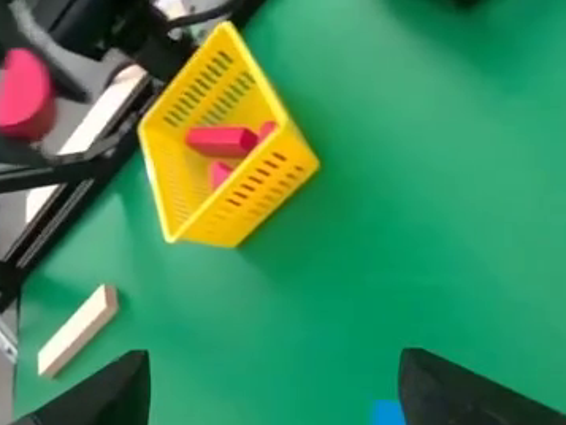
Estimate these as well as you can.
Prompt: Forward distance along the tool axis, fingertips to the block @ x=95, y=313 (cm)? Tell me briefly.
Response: Roughly 34.5 centimetres.

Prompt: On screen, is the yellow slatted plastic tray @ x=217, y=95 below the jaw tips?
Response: No.

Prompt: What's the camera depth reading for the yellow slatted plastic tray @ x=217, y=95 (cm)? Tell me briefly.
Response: Its depth is about 42.3 centimetres.

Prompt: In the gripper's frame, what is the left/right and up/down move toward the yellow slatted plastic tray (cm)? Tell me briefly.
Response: 1.6 centimetres left and 5.1 centimetres up in the gripper frame.

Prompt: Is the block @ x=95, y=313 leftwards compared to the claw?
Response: yes

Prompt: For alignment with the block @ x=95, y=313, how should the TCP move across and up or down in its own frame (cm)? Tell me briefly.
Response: The gripper should go 13.1 centimetres left and 14.0 centimetres down.

